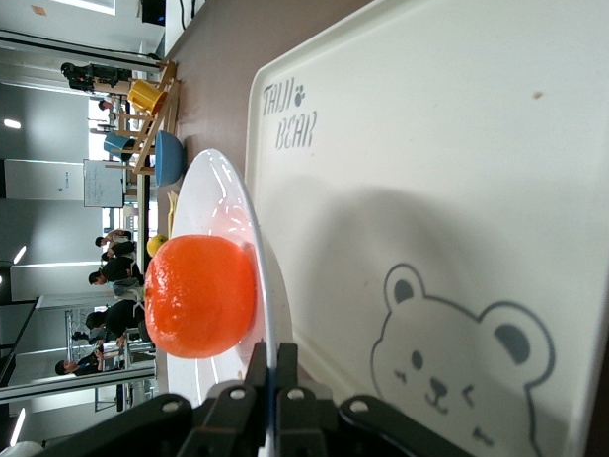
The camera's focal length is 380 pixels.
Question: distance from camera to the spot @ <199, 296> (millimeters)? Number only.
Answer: 193

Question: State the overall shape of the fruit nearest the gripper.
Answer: Round, slightly flattened

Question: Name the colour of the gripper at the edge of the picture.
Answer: Black

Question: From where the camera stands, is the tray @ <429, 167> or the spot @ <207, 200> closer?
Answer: tray

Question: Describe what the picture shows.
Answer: A sideways view from a gripper shows an orange fruit on a white dish beside a cream tray with a cartoon bear on it, with people and furniture in a room behind.

